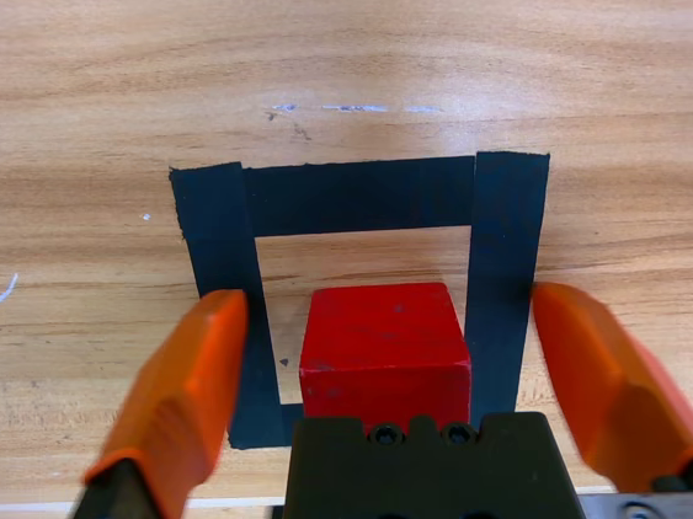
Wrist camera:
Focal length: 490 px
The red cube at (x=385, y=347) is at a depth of 11.4 centimeters.
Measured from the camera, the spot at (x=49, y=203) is 13.8 centimeters away.
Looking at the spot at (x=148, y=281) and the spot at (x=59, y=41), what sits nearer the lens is the spot at (x=59, y=41).
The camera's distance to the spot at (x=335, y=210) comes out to 13.7 centimeters.
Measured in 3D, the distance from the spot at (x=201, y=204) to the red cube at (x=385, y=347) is 6.6 centimeters.
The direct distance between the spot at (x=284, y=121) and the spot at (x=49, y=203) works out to 7.1 centimeters.
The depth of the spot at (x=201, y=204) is 13.7 centimeters.
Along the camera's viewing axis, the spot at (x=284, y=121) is 12.7 centimeters out.
